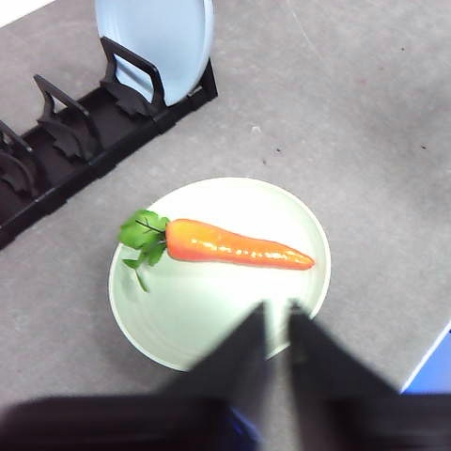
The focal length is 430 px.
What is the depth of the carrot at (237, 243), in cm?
40.3
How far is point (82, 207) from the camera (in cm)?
47.1
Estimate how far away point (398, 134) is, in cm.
50.1
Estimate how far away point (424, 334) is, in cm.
36.7
